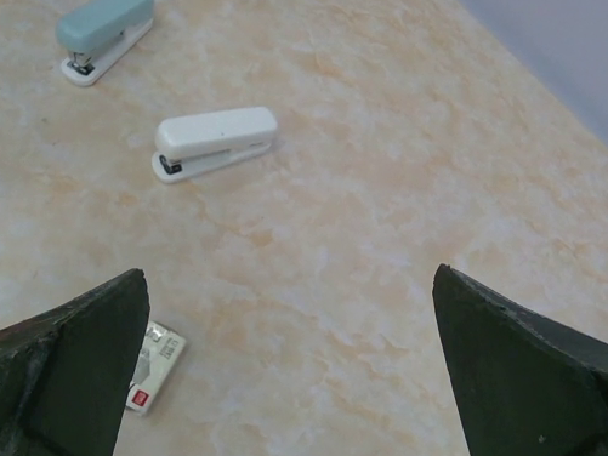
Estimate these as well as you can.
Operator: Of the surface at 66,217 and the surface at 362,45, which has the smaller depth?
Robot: The surface at 66,217.
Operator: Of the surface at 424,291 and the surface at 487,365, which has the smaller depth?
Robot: The surface at 487,365.
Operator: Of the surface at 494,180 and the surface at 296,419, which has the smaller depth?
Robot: The surface at 296,419.
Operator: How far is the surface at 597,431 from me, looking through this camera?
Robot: About 7.1 centimetres.
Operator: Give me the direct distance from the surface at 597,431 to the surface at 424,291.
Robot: About 35.5 centimetres.
